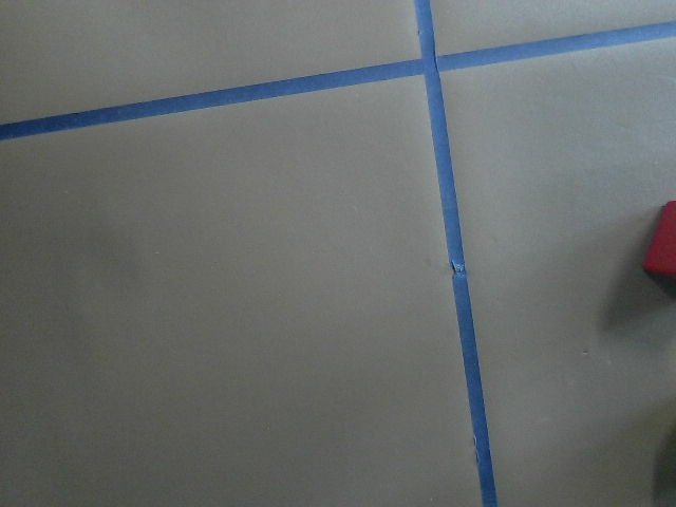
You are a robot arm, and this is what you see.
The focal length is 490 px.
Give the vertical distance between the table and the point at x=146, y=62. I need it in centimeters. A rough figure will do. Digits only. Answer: 0
